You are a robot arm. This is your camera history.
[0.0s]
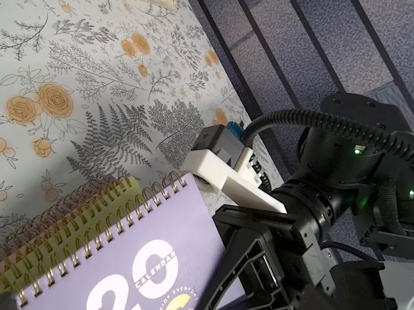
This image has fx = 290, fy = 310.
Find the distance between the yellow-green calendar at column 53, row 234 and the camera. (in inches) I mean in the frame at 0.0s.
7.9

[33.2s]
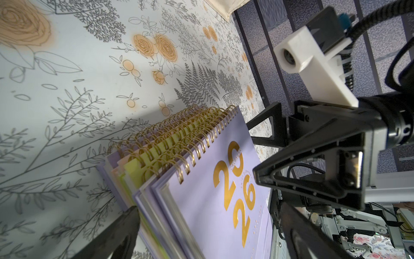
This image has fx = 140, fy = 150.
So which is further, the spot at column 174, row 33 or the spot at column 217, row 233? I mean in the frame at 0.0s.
spot at column 174, row 33

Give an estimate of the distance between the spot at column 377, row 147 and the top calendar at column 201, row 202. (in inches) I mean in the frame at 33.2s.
4.9

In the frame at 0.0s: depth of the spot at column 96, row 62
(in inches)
14.2

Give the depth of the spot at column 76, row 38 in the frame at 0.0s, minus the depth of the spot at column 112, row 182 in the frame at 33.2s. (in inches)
9.1

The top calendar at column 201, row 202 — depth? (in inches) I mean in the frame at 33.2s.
4.1

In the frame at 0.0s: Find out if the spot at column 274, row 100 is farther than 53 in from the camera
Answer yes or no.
no

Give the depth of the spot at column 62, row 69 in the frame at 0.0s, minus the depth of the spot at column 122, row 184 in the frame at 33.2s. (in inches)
8.1

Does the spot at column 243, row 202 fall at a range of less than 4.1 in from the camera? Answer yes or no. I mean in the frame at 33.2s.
no

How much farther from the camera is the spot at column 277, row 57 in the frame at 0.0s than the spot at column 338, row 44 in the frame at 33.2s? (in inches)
23.4

